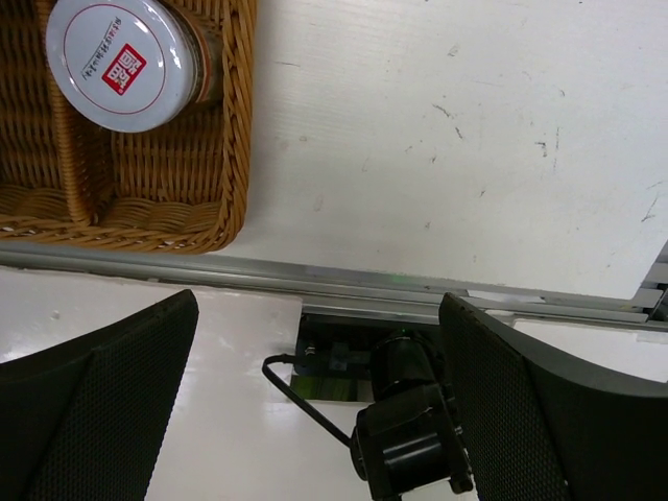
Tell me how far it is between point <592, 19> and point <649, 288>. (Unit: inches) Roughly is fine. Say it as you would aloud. Eleven inches
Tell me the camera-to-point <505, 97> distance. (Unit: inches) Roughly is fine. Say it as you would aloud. Twelve inches
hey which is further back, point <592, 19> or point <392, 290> Point <392, 290>
